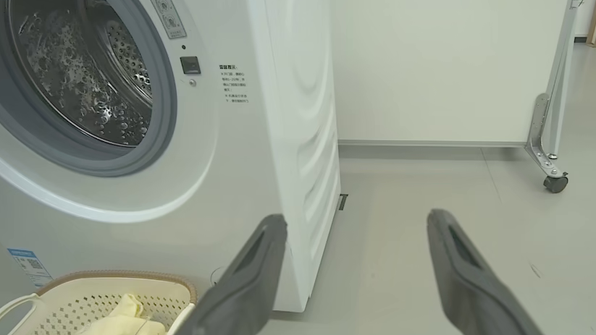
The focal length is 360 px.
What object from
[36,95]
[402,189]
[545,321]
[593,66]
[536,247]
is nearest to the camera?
[545,321]

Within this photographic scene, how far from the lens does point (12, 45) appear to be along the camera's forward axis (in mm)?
618

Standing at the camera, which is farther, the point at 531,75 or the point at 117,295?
the point at 531,75

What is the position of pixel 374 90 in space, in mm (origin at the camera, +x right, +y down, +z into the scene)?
(227, -228, 1058)

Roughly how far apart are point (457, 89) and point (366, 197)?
16.41 inches

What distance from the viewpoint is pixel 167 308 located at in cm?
64.3

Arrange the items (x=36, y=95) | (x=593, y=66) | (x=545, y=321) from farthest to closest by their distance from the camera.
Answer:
(x=593, y=66) > (x=36, y=95) > (x=545, y=321)

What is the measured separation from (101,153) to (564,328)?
32.61 inches

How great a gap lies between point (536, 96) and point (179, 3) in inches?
38.54

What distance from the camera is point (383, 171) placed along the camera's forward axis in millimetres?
1113

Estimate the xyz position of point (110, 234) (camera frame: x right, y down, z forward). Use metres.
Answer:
(-0.310, 0.113, 0.655)

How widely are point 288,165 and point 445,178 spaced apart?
672 mm

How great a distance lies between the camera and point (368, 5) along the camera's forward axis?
3.123 ft

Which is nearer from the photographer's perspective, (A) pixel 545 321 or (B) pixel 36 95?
(A) pixel 545 321

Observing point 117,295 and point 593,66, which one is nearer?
point 117,295

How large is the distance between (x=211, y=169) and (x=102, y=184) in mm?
218

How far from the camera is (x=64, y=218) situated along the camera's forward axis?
66.4 centimetres

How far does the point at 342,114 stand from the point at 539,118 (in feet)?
1.966

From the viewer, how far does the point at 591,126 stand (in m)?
1.221

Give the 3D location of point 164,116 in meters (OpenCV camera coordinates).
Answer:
(-0.177, -0.068, 0.521)

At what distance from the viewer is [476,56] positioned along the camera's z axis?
94.9cm

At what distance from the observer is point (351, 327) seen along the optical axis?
63.4 cm

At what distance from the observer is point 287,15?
0.515 meters
